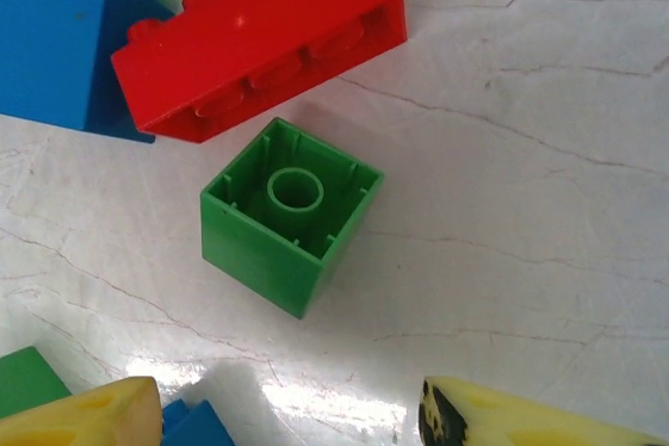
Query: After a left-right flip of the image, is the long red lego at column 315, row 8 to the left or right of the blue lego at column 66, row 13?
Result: left
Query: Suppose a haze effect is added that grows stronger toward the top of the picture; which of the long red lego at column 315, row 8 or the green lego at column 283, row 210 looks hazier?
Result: the long red lego
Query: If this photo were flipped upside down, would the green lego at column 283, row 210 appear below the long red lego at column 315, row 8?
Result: no
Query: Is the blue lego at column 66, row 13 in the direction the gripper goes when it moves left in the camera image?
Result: yes
